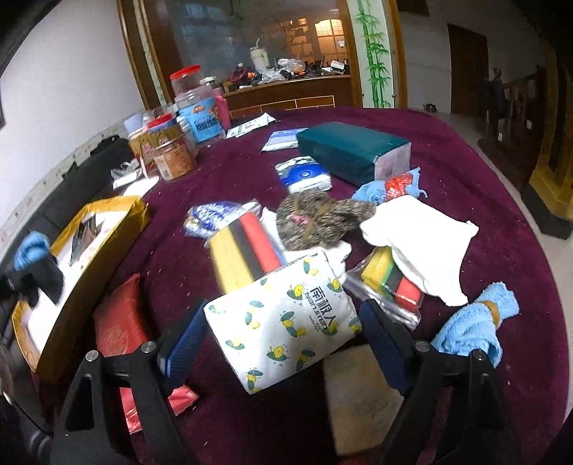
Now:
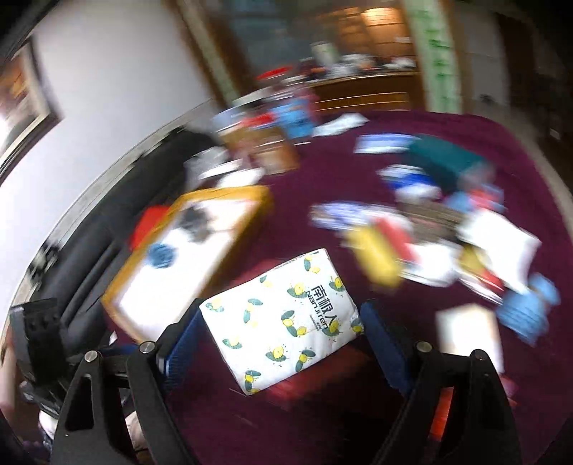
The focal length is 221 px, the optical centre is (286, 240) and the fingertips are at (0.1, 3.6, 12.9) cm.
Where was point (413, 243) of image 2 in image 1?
[275, 245]
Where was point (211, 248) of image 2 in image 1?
[82, 264]
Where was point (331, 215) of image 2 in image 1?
[199, 220]
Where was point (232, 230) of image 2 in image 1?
[99, 245]
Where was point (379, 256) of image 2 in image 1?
[225, 266]
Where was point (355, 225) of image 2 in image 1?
[215, 231]
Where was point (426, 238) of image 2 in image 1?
[293, 237]
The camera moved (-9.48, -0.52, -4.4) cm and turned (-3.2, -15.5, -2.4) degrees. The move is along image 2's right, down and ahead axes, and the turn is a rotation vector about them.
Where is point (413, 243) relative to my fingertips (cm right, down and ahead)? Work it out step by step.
In image 1: (275, 245)
Lens distortion: too large to triangulate
Depth by eye ~ 20.9 cm
Right of the camera ~ 13.7 cm
Down from the camera ~ 0.4 cm
From the fingertips = (right, down, depth) - fingertips = (13.7, 0.4, 20.9) - (0.1, 3.6, 12.9) = (13.6, -3.2, 8.0) cm
Between the fingers? no
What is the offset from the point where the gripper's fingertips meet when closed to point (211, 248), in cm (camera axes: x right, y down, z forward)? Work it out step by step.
In image 1: (82, 264)
Lens distortion: too large to triangulate
Depth by eye ~ 33.5 cm
Right of the camera ~ -11.8 cm
Down from the camera ~ 1.3 cm
From the fingertips = (right, down, depth) - fingertips = (-11.8, 1.3, 33.5) - (0.1, 3.6, 12.9) = (-11.9, -2.3, 20.6) cm
Between the fingers? no
